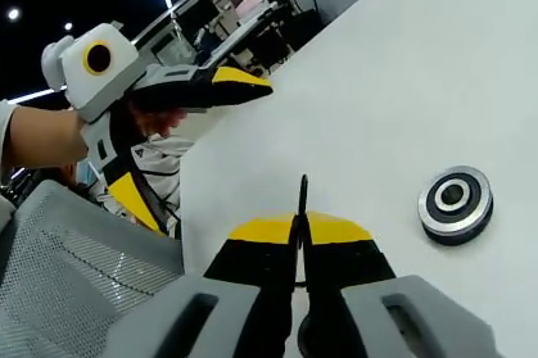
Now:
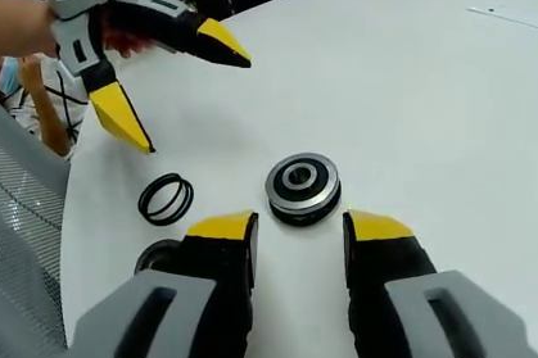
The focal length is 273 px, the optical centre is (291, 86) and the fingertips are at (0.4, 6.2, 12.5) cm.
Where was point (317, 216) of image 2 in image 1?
[472, 234]
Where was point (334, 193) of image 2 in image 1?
[488, 207]
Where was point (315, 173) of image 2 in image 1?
[467, 190]
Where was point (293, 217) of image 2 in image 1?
[450, 238]
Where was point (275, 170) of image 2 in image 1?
[425, 191]
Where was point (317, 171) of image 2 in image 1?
[470, 187]
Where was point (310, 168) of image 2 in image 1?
[461, 185]
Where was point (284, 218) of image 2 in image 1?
[440, 240]
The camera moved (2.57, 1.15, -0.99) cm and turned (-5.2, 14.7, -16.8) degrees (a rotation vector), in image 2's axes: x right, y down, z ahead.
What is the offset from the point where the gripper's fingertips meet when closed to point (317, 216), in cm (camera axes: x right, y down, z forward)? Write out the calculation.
In image 1: (472, 234)
Lens distortion: too large to triangulate
Estimated depth ≈ 13.6 cm
Right of the camera ≈ 1.4 cm
Down from the camera ≈ 7.1 cm
From the fingertips = (right, down, depth) − fingertips = (1.4, 7.1, 13.6) − (0.4, 6.2, 12.5) = (1.0, 0.9, 1.1) cm
Between the fingers? maybe
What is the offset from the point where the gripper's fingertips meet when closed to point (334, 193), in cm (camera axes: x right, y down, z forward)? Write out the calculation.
In image 1: (488, 207)
Lens distortion: too large to triangulate
Estimated depth ≈ 13.7 cm
Right of the camera ≈ 2.3 cm
Down from the camera ≈ 5.7 cm
From the fingertips = (right, down, depth) − fingertips = (2.3, 5.7, 13.7) − (0.4, 6.2, 12.5) = (1.9, -0.5, 1.2) cm
Between the fingers? maybe
